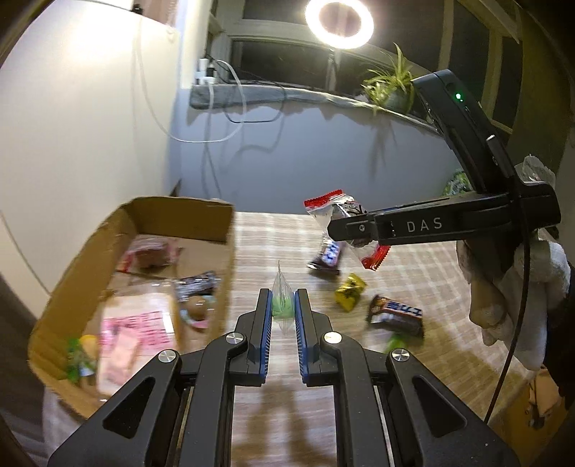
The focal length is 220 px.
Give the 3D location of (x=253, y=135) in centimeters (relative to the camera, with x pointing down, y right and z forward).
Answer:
(-33.5, -9.9, 65.8)

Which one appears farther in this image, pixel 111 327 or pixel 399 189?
pixel 399 189

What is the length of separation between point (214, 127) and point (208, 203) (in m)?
0.493

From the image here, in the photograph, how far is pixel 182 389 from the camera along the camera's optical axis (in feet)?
0.198

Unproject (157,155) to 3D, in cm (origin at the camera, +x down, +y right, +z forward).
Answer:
(-22.0, -33.4, 48.6)

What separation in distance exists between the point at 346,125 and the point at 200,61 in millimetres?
598

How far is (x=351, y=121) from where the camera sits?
648 mm

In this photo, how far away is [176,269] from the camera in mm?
247

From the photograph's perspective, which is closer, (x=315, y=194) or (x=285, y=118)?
(x=285, y=118)

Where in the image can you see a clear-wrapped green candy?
[282, 304]

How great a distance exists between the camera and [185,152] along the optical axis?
2.168 ft

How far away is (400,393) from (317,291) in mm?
211

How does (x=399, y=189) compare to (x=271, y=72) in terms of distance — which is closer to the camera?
(x=399, y=189)

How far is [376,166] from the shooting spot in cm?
76.0

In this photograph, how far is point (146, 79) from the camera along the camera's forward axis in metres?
0.321

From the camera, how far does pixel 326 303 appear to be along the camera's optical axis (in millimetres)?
245

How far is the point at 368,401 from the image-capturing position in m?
0.046

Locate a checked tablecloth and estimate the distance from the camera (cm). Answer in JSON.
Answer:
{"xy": [413, 252], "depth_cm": 34.0}

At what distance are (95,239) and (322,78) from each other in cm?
148.4
